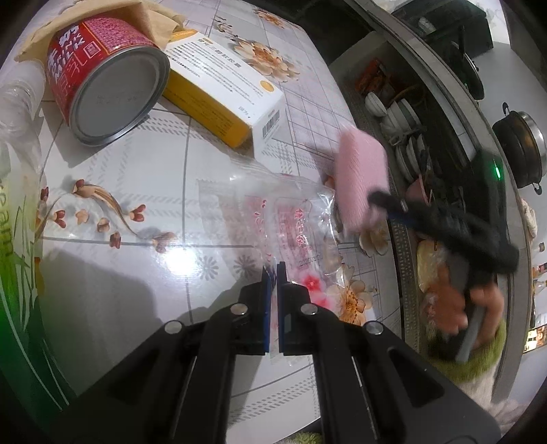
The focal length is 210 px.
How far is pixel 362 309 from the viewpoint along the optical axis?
18.2cm

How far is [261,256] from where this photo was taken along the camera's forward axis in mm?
136

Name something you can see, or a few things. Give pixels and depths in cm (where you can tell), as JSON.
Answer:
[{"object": "red tin", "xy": [106, 79]}, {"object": "floral bench", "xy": [137, 191], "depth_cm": 10.0}, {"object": "clear plastic wrapper", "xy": [274, 219]}]

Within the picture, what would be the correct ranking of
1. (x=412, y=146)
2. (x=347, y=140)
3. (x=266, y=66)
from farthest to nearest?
(x=412, y=146)
(x=266, y=66)
(x=347, y=140)

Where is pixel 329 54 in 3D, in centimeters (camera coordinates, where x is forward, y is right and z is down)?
(97.5, 33.8, -100.8)

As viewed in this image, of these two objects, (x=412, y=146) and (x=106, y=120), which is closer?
(x=106, y=120)

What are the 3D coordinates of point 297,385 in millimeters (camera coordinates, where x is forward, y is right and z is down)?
(118, 17, 124)

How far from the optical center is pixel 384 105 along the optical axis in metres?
0.86

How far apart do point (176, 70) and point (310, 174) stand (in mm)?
146

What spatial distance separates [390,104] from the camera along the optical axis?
0.86m

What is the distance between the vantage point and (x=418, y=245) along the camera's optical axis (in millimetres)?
635

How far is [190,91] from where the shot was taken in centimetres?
11.2

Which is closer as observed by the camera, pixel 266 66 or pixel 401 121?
pixel 266 66

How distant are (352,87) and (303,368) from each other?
105.6 centimetres

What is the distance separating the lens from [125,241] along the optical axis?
0.09 metres

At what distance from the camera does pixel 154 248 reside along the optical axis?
0.10 m

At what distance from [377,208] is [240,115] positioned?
14.3cm

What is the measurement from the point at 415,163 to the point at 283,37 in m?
0.67
